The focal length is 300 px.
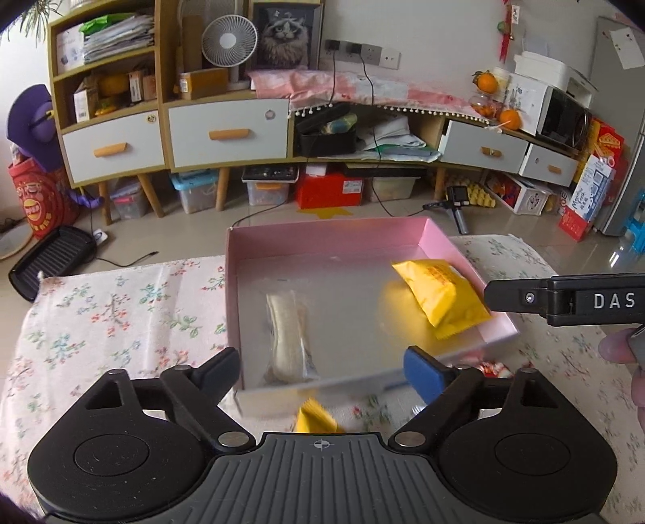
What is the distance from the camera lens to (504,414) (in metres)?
0.063

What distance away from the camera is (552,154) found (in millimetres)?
1029

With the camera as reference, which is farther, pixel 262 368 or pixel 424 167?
pixel 424 167

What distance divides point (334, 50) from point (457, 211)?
2.481 feet

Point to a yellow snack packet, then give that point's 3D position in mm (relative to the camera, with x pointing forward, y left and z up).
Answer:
(440, 296), at (264, -108, -17)

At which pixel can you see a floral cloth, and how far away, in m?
(121, 315), 0.267 m

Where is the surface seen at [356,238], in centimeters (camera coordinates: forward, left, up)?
(35.9, -3.9, 4.8)

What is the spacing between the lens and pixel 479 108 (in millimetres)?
1036

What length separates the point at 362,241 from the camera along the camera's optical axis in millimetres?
363

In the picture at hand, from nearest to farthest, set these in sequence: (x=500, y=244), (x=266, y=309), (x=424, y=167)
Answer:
(x=266, y=309) < (x=500, y=244) < (x=424, y=167)

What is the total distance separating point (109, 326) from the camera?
10.00 inches

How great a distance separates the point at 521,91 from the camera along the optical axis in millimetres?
939

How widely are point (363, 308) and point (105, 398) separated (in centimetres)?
25.7

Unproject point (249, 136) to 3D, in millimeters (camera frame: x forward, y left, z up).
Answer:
(819, 222, 429)

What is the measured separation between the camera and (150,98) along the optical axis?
734mm

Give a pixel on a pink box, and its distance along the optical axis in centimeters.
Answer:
[323, 238], 34.9 centimeters

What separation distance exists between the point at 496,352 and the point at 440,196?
1.053 m

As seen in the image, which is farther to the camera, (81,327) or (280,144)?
(280,144)

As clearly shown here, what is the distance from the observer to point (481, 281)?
0.283 m

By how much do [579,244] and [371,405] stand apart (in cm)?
164.8

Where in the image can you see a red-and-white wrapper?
(494,368)

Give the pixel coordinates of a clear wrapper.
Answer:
(288, 335)
